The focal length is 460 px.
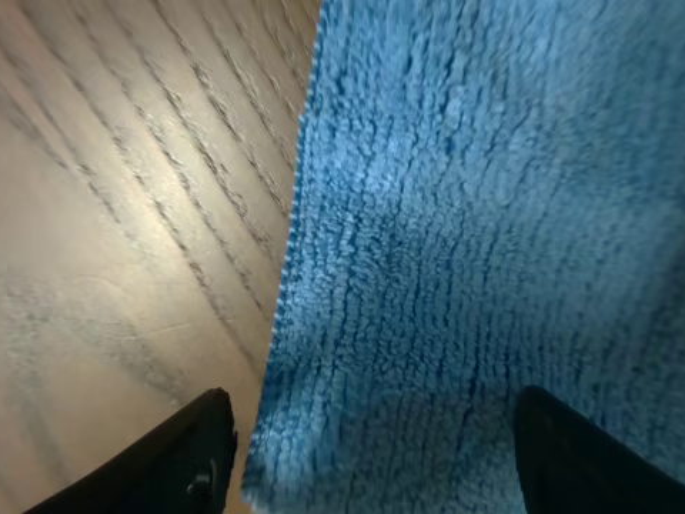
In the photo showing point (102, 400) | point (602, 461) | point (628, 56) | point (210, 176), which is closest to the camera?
point (602, 461)

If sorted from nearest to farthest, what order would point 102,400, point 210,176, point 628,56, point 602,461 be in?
point 602,461 → point 628,56 → point 210,176 → point 102,400

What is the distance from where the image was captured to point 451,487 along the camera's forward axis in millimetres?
105

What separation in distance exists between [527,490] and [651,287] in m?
0.05

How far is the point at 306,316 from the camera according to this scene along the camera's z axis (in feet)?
0.33

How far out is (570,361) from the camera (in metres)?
0.10

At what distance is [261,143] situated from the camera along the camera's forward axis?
10.1cm

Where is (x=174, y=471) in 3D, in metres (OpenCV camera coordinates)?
(-0.025, 0.033, 0.071)

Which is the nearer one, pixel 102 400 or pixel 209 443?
pixel 209 443

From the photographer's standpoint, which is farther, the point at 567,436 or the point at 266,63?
the point at 266,63

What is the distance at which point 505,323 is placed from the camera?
0.10 metres

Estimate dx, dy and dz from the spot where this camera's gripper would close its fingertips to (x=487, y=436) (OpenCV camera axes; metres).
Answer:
(0.027, 0.005, 0.006)

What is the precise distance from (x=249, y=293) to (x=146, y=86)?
5.1cm

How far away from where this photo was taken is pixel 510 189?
8.8cm

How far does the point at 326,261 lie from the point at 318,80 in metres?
0.04

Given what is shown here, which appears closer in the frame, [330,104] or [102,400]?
[330,104]

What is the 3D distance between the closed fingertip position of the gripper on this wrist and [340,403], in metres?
0.01

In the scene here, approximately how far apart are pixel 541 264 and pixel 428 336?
0.090 ft

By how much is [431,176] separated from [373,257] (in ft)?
0.07

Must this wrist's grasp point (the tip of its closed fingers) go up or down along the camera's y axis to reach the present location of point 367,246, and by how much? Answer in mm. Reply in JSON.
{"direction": "up", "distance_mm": 37}

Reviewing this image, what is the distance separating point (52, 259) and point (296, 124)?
70 millimetres

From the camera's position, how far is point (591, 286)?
0.09 meters

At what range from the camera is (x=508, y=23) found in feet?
0.27

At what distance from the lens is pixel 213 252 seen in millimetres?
110

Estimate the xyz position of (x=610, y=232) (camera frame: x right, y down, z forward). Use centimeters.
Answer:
(5.3, -0.5, 8.8)

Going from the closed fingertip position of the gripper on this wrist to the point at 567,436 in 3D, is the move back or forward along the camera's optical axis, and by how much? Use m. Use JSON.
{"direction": "back", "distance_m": 0.026}

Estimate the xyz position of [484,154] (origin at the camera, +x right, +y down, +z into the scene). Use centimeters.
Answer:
(2.7, -1.9, 8.7)
